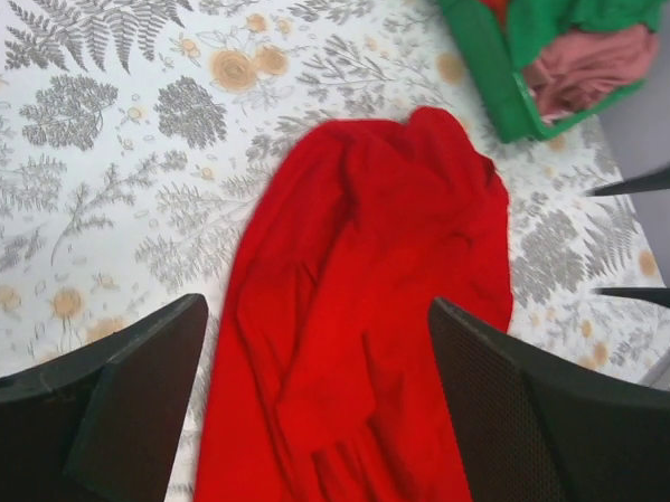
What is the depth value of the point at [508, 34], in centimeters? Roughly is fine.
Approximately 46 centimeters.
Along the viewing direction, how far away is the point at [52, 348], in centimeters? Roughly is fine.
I'd estimate 29 centimeters.
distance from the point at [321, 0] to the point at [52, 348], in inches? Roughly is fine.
That's roughly 16 inches.
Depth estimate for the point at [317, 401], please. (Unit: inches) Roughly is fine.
14 inches, roughly.
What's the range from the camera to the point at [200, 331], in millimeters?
That's 144 millimeters.
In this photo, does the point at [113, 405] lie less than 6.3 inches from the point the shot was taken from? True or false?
true
